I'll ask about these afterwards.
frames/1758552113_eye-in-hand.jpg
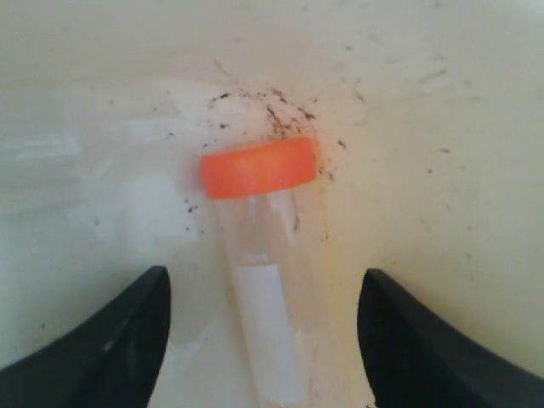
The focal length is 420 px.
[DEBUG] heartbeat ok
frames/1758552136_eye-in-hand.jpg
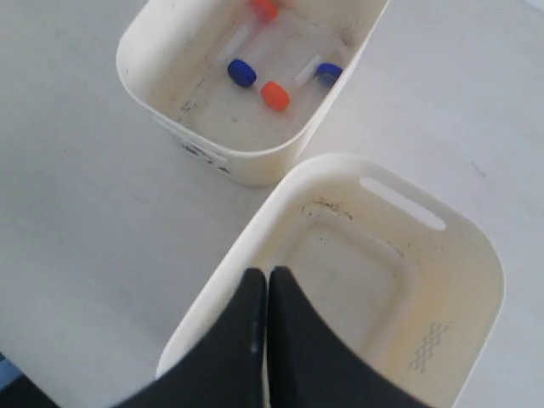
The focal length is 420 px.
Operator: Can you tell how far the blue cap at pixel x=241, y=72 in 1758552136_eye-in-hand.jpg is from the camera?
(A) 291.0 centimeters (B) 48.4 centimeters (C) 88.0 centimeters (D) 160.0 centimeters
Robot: B
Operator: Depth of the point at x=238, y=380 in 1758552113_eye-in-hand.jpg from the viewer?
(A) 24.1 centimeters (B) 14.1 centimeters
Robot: B
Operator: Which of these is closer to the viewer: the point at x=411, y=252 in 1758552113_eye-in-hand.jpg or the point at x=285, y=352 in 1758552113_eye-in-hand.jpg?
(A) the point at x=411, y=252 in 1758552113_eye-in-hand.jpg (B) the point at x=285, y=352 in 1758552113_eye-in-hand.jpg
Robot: A
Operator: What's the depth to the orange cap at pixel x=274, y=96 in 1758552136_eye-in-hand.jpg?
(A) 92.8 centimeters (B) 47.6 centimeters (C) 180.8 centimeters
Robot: B
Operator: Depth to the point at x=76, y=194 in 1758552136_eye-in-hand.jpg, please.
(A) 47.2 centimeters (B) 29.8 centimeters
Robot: A
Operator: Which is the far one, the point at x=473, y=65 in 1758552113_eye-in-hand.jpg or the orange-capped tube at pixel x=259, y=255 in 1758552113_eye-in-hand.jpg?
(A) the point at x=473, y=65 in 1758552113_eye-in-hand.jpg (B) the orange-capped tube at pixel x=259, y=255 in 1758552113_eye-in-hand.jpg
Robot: B
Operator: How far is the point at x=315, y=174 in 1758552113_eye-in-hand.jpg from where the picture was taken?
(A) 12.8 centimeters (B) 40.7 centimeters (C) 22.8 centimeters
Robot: A
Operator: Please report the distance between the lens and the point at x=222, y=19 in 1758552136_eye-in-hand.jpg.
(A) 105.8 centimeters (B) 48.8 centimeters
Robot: B
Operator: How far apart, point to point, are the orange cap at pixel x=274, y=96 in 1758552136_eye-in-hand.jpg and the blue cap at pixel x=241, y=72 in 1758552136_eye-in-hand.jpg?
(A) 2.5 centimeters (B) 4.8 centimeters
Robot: B
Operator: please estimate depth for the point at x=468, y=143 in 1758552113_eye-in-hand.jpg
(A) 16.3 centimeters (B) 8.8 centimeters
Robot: B
